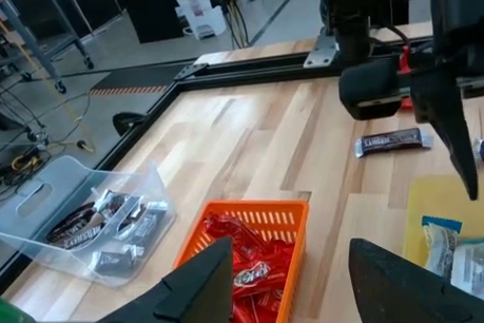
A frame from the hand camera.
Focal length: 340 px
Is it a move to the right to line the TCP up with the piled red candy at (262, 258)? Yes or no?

No.

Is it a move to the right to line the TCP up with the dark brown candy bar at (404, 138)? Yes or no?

Yes.

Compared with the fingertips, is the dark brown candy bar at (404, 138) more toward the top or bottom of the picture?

Top.

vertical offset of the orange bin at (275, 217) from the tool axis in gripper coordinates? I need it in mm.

Down: 85 millimeters.

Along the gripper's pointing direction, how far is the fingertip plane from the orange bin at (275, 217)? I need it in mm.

217 millimeters.

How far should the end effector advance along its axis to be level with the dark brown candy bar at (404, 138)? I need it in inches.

12.6 inches.

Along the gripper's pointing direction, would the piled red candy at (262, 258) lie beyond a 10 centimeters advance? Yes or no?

Yes.

